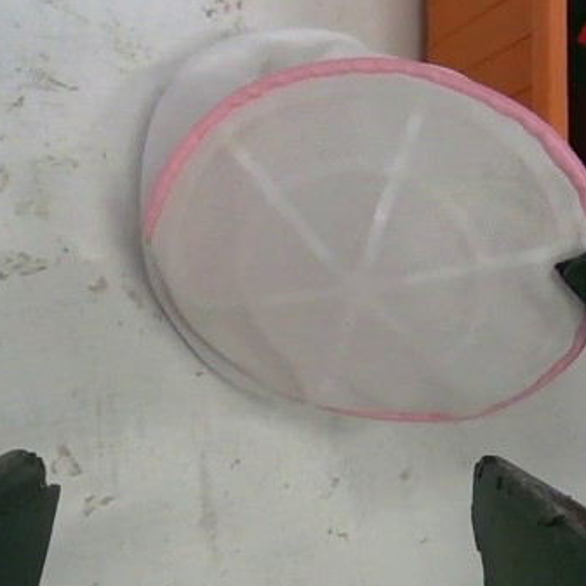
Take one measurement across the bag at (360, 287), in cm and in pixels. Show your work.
Actual size: about 14.0 cm
Edge pixels: (340, 412), (399, 57)
Apparent size = sqrt((399 - 340)^2 + (412 - 57)^2) = 360 px
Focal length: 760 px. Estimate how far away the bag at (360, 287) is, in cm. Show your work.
Distance = focal length * actual size / apparent size = 760 * 14.0 / 360 = 29.6 cm
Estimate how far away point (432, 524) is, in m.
0.444
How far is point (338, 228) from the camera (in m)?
0.270
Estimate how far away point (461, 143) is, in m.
0.247
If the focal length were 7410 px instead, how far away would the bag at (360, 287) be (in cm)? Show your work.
Distance = focal length * actual size / apparent size = 7410 * 14.0 / 360 = 288.2 cm
